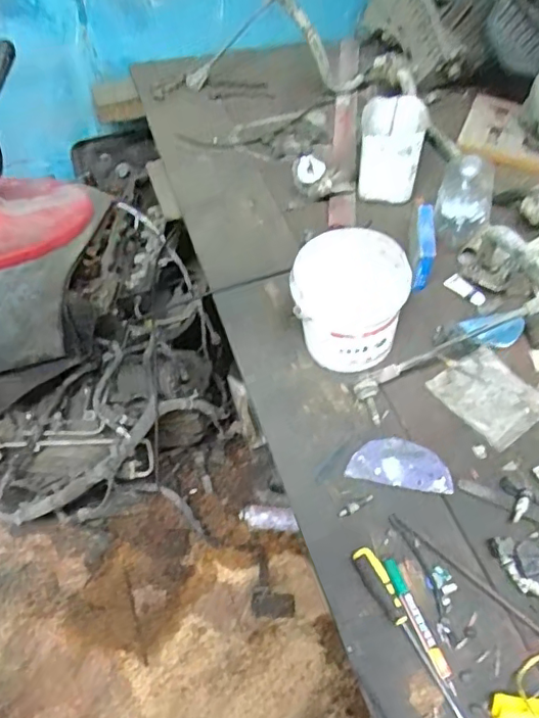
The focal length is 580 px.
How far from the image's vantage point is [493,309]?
0.938 meters

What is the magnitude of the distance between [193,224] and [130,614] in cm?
91.9

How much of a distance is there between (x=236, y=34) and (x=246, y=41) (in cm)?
3.9

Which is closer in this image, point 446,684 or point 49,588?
point 446,684

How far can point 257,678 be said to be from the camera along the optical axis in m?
1.273

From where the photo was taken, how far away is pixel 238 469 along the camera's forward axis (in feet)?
5.056

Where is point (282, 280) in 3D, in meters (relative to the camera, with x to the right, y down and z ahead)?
(0.023, -0.133, 0.977)

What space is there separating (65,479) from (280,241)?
28.32 inches

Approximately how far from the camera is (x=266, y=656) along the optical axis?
1.298m

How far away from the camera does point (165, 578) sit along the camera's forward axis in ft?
4.619

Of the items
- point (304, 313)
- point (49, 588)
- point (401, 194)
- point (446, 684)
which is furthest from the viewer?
point (49, 588)

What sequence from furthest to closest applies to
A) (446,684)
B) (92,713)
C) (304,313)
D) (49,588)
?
(49,588) → (92,713) → (304,313) → (446,684)

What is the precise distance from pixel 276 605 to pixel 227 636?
132mm

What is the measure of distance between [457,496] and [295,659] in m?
0.756

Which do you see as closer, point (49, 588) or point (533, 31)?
point (533, 31)

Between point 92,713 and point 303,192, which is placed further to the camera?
point 92,713

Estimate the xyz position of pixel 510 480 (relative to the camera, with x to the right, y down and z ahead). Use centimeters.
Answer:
(31.5, 15.9, 75.3)

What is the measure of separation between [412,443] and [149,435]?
0.680 m

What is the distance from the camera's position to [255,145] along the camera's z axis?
127.0cm

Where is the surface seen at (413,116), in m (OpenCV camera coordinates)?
(0.279, -0.469, 1.117)

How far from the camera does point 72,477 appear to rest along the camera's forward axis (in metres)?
1.278

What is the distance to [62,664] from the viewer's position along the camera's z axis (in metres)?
1.272

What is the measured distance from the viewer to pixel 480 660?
0.649 m
